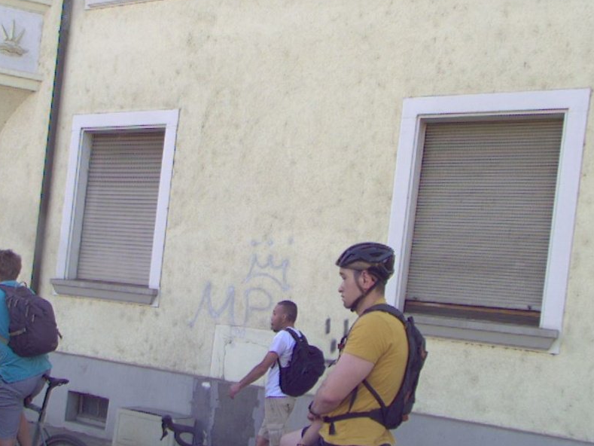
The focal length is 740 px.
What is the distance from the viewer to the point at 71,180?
8.76 metres

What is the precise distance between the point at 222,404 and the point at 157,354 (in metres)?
1.00

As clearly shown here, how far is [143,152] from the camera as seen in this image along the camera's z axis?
8576mm

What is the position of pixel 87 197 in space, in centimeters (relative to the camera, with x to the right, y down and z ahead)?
(-252, -31, 880)

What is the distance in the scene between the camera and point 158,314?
313 inches

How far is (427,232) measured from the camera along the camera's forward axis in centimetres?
708

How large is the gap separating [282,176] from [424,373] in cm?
446

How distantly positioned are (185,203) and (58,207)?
1.83m

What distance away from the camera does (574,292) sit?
20.8ft

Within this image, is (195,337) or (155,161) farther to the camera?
(155,161)

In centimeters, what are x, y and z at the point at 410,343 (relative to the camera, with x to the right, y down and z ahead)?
(49, 51, 329)

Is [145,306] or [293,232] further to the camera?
[145,306]

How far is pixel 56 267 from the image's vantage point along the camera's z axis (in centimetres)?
865

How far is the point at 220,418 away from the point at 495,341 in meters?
2.74

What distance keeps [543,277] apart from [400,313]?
12.0 ft

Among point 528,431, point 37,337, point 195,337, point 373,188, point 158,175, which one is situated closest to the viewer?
point 37,337

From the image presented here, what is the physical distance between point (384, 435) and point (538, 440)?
3.42 meters

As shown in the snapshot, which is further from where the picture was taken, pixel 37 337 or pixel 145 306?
pixel 145 306

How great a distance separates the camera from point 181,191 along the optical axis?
26.5 feet

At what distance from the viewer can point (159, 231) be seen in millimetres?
8089

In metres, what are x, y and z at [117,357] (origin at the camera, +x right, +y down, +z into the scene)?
(-2.01, 1.43, 8.06)

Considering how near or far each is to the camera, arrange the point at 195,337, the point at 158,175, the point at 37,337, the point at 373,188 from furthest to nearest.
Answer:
the point at 158,175
the point at 195,337
the point at 373,188
the point at 37,337

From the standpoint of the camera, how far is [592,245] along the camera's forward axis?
6.37 m
